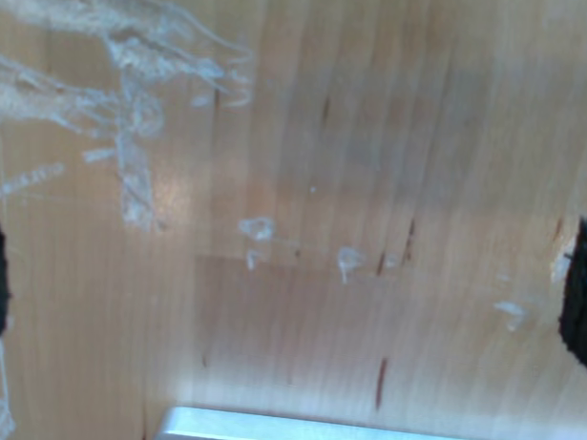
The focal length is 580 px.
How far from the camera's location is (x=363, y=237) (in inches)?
4.63

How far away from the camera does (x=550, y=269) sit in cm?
11.7

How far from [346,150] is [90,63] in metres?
0.049

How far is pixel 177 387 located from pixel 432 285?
67 mm

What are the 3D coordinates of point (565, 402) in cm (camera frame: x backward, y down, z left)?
(-13.4, 4.2, -6.2)

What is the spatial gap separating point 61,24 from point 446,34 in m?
0.066

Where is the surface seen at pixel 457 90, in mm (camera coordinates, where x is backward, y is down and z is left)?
(-101, -23, -29)

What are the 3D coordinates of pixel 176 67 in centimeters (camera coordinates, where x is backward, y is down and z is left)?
(-10.4, -2.7, 2.1)

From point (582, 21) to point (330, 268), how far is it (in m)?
0.064

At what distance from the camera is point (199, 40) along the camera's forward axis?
101mm

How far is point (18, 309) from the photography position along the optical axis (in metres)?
0.136

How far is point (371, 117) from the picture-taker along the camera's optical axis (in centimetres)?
10.5

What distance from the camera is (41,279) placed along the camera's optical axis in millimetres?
131

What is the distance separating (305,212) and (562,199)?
4.9 centimetres

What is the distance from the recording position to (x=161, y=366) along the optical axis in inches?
5.53

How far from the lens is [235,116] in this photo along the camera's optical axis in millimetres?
107

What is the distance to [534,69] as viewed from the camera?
0.098m

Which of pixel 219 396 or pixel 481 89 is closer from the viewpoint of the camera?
pixel 481 89

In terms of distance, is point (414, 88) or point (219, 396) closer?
point (414, 88)

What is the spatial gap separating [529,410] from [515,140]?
68 millimetres
